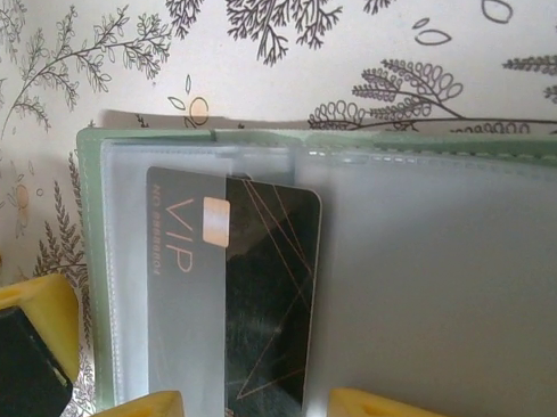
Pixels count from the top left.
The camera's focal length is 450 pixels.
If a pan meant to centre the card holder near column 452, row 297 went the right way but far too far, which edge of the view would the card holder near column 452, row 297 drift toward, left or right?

left

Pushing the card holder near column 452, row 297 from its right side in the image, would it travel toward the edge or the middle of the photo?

the middle

